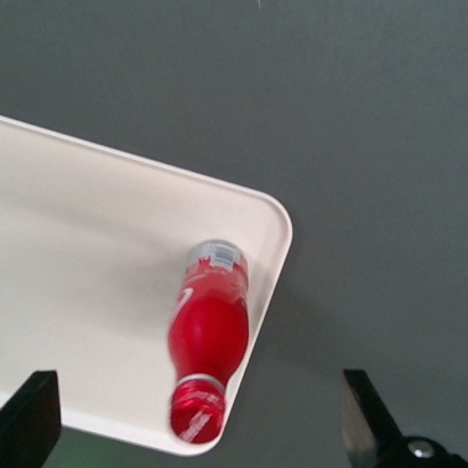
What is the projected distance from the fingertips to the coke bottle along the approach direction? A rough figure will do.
Still 10 cm.
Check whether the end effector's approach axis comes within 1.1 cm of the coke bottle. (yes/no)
No.
